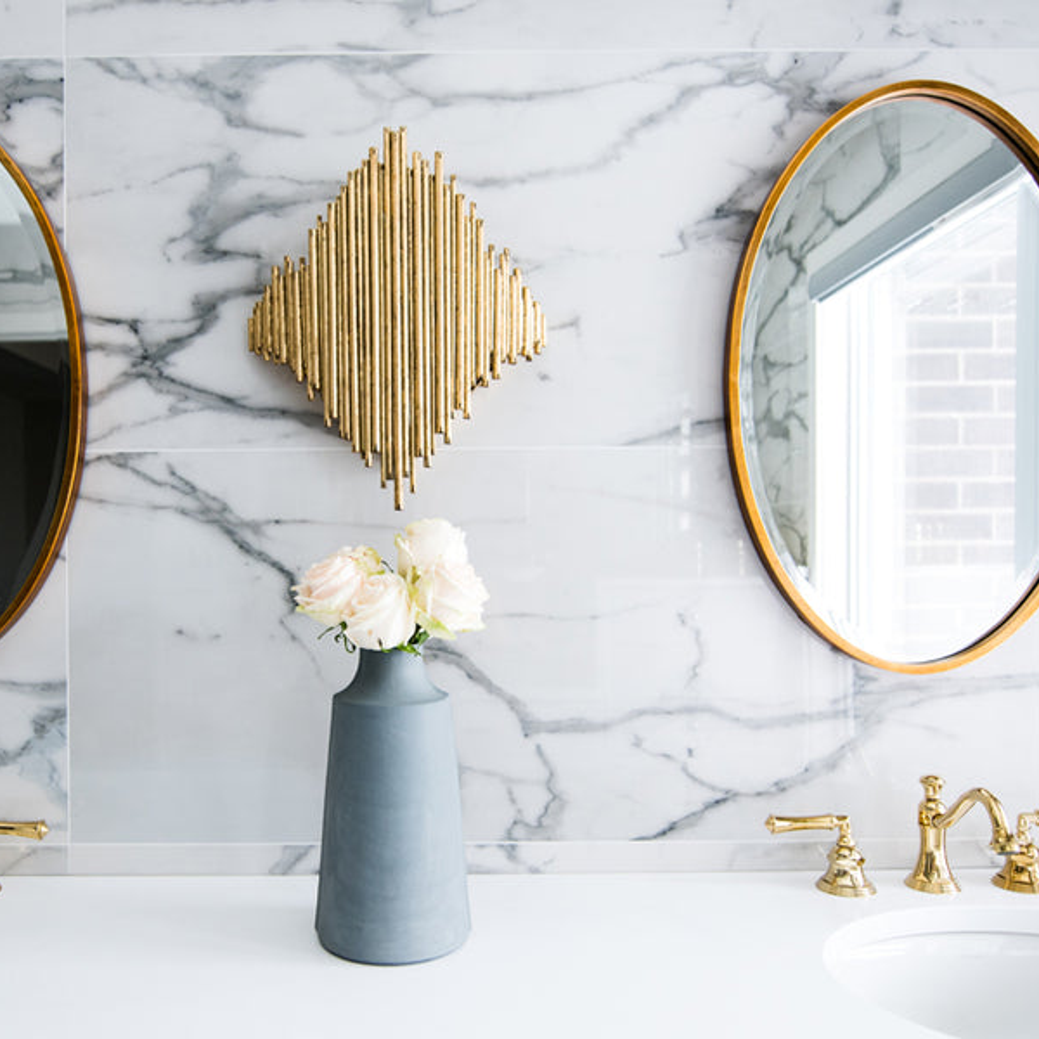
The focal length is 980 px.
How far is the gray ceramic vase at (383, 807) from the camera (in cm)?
92.3
